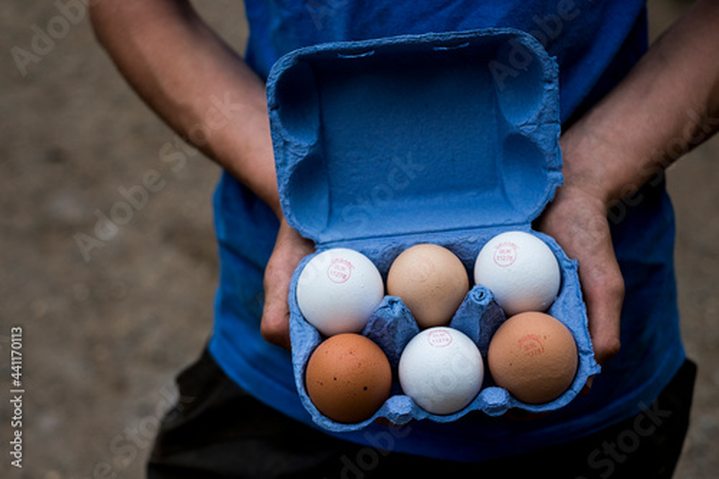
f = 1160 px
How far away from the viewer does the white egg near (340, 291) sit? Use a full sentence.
The white egg near (340, 291) sits 60.2 centimeters from the camera.

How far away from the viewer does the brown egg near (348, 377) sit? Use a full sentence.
The brown egg near (348, 377) sits 56.6 centimeters from the camera.

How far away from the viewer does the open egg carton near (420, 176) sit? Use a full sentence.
The open egg carton near (420, 176) sits 65.5 centimeters from the camera.

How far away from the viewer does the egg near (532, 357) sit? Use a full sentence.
The egg near (532, 357) sits 57.1 centimeters from the camera.

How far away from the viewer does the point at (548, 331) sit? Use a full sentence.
The point at (548, 331) sits 58.2 centimeters from the camera.

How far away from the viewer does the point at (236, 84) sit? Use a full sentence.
The point at (236, 84) sits 65.0 centimeters from the camera.

